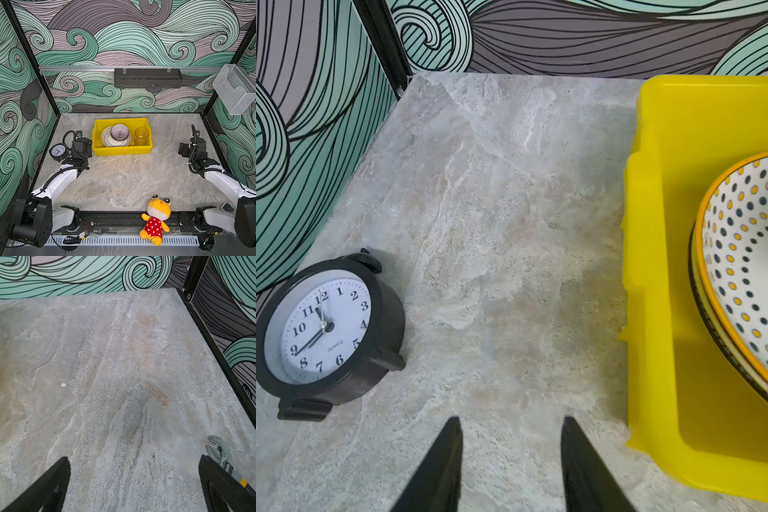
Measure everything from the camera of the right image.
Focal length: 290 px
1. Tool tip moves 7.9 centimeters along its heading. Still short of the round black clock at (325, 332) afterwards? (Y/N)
Y.
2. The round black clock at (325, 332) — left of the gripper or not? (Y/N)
Y.
